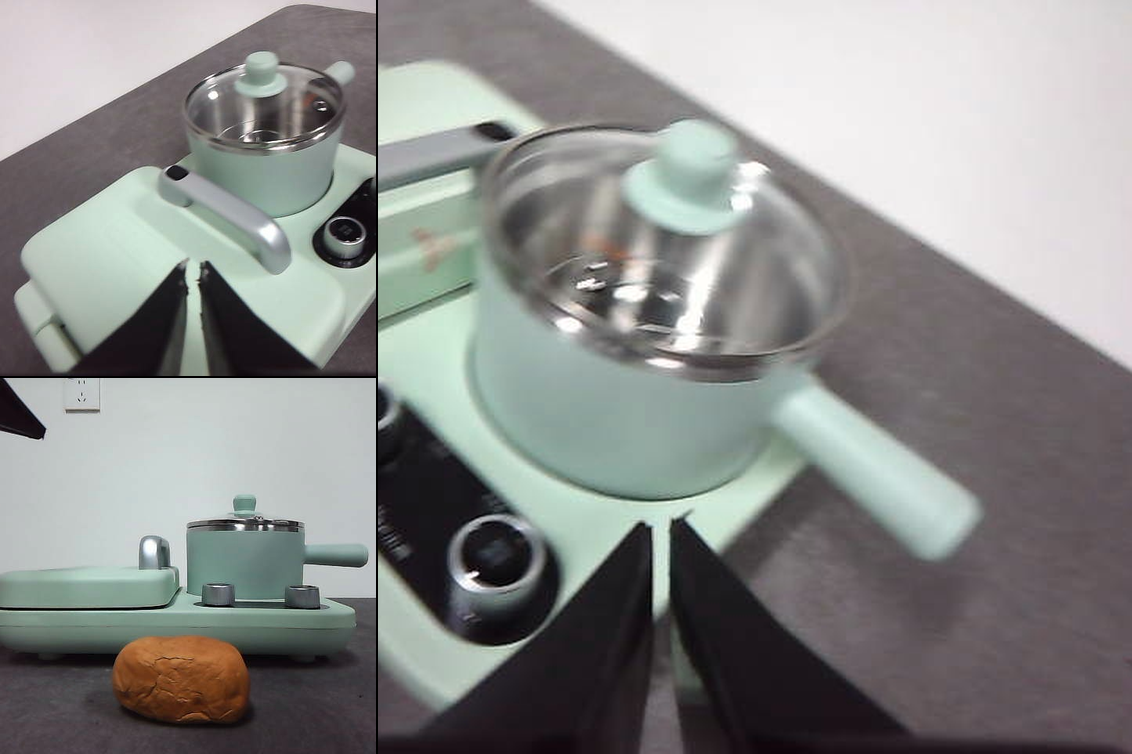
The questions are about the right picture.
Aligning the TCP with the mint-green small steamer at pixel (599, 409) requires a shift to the left.
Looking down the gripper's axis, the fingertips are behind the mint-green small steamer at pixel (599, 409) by 14.2 centimetres.
